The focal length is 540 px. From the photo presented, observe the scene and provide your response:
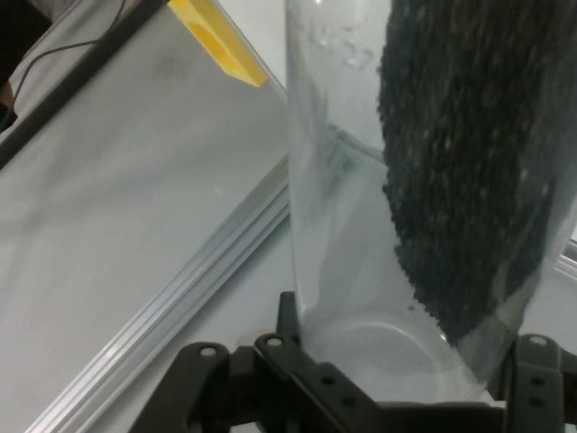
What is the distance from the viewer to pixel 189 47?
62.20 inches

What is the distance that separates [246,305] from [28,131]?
1.379 ft

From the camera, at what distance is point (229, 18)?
73.2 centimetres

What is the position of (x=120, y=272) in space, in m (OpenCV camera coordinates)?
(-0.355, 0.120, 1.152)

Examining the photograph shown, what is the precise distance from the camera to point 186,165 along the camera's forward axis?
1253mm

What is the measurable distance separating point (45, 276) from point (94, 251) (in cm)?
15.4

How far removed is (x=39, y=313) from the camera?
4.025ft

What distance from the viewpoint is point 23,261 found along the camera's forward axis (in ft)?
4.575

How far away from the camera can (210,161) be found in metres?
1.212

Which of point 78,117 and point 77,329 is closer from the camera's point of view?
point 77,329

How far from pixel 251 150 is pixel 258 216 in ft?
0.859

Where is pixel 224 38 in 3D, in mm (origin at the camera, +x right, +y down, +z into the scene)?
(-99, -273, 841)

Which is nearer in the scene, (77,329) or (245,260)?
(245,260)

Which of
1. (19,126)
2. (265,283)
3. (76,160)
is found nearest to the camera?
(19,126)

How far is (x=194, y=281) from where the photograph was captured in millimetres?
925

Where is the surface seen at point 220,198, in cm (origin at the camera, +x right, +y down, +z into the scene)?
(-14.1, -3.5, 111.7)

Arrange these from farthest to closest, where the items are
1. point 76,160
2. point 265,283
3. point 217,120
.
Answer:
point 76,160
point 217,120
point 265,283

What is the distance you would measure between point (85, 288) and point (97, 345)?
0.578ft

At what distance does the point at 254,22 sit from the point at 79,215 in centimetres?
92.6

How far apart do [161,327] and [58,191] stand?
764 millimetres

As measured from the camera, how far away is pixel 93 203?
1378mm

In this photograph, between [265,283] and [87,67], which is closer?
[87,67]

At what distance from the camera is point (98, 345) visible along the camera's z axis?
41.65 inches
